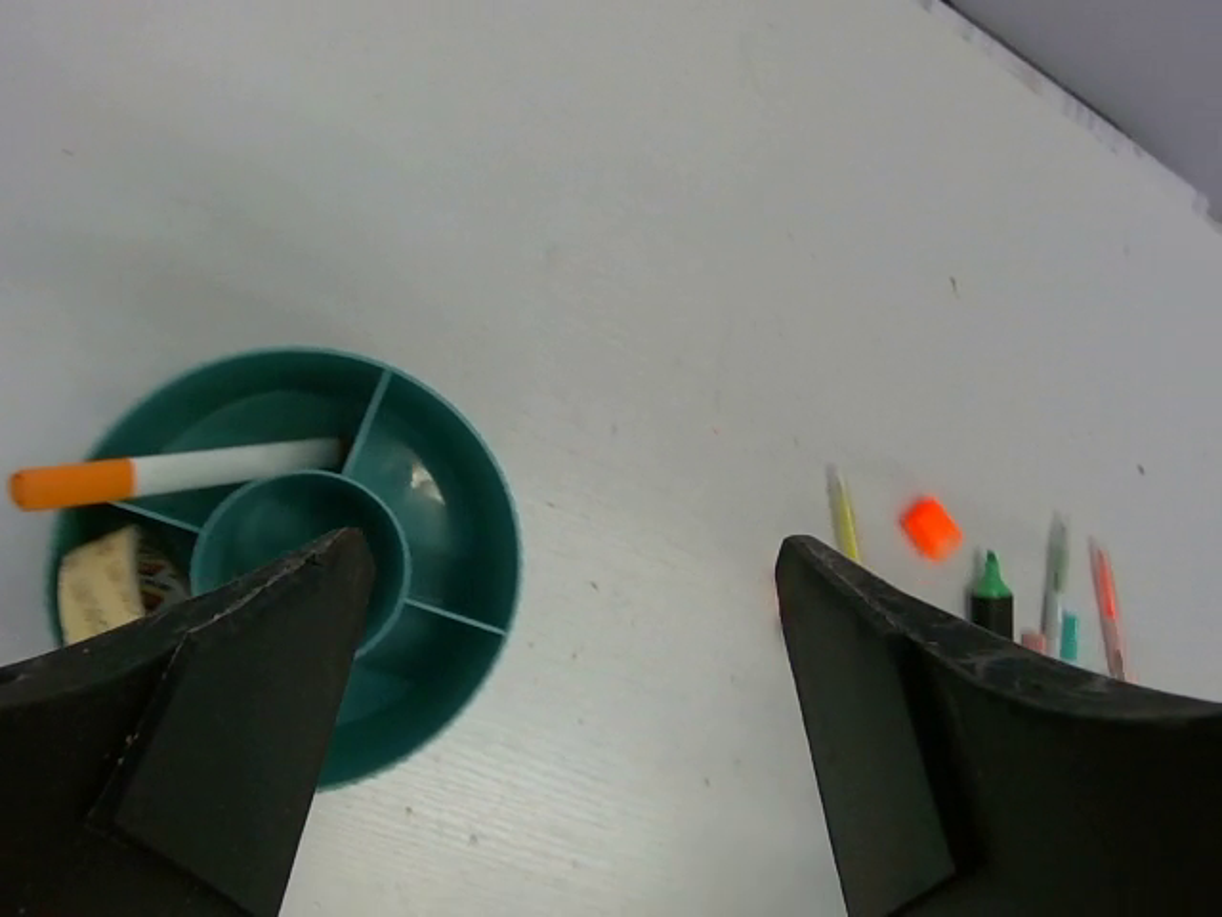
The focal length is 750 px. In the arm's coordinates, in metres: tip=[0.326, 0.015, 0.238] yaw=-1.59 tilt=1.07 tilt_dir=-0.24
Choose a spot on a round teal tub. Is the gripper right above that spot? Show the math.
Round teal tub: at (499, 528)
Where the gripper would land: (424, 560)
Offset right in the image: about 0.021 m
Offset up in the image: about 0.012 m
Image right, in the arm's axes = (cos(yaw), sin(yaw)) = (cos(-1.59), sin(-1.59)) = (-0.019, -1.000)
Image up, in the arm's axes = (-sin(yaw), cos(yaw)) = (1.000, -0.019)
Move = offset right * image right + offset up * image up = 0.021 * (-0.019, -1.000) + 0.012 * (1.000, -0.019) = (0.012, -0.021) m
Target = tip + move = (0.326, 0.015) + (0.012, -0.021) = (0.338, -0.006) m
Length of the move = sqrt(0.012^2 + (-0.021)^2) = 0.024 m
Lined up (within 0.02 m)? 0.024 >= 0.02, so no
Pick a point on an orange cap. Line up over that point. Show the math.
Orange cap: at (77, 484)
Where the gripper would land: (424, 560)
Offset right in the image: about -0.111 m
Offset up in the image: about 0.020 m
Image right, in the arm's axes = (cos(yaw), sin(yaw)) = (cos(-1.59), sin(-1.59)) = (-0.019, -1.000)
Image up, in the arm's axes = (-sin(yaw), cos(yaw)) = (1.000, -0.019)
Move = offset right * image right + offset up * image up = -0.111 * (-0.019, -1.000) + 0.020 * (1.000, -0.019) = (0.022, 0.111) m
Target = tip + move = (0.326, 0.015) + (0.022, 0.111) = (0.348, 0.126) m
Length of the move = sqrt(0.022^2 + 0.111^2) = 0.113 m
Lined up before the move (within 0.02 m)? 0.113 >= 0.02, so no
